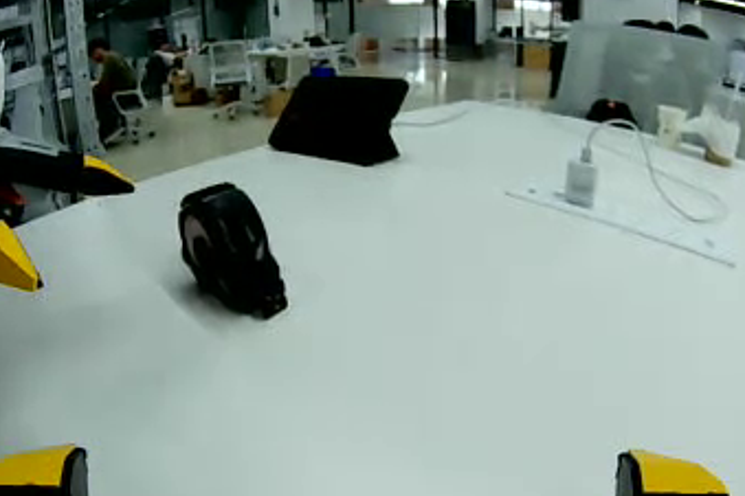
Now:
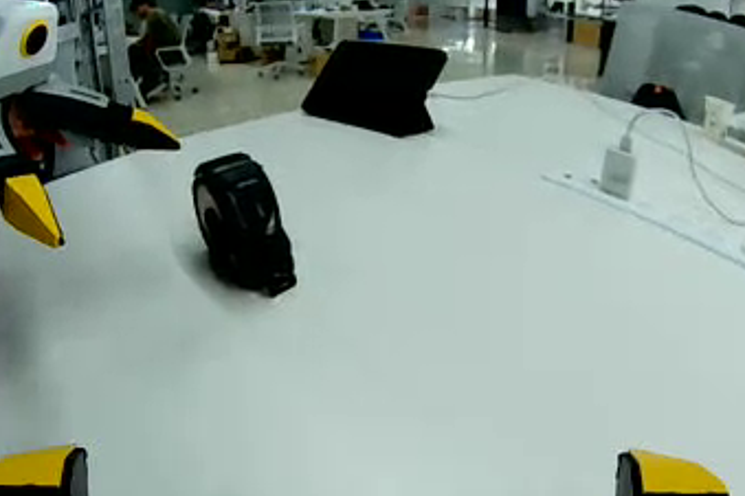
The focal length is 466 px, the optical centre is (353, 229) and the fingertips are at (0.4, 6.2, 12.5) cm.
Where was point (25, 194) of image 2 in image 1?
out of view
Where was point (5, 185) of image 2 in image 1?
out of view
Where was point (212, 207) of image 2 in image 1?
[200, 235]
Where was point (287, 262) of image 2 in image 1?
[278, 285]
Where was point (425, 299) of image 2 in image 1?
[411, 311]
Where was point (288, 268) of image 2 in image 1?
[279, 291]
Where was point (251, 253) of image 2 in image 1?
[242, 278]
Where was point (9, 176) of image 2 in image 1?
out of view
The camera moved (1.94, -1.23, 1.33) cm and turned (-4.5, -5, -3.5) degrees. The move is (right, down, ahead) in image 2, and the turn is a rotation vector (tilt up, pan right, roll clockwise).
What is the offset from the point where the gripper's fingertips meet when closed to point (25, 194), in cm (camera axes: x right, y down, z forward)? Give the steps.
Same point in image 1: out of view, so can't triangulate
Depth by eye ≈ 21.7 cm
Right of the camera ≈ -18.7 cm
Down from the camera ≈ -2.0 cm
Offset = (right, down, depth) - fingertips = (-18.7, -2.0, 21.7) - (0.4, 6.2, 12.5) = (-19.1, -8.2, 9.2) cm
Between the fingers? no
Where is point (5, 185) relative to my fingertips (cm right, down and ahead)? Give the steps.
Same point in image 1: out of view, so can't triangulate
Depth by eye ≈ 21.5 cm
Right of the camera ≈ -20.2 cm
Down from the camera ≈ -2.6 cm
Offset = (right, down, depth) - fingertips = (-20.2, -2.6, 21.5) - (0.4, 6.2, 12.5) = (-20.6, -8.8, 9.0) cm
Between the fingers? no
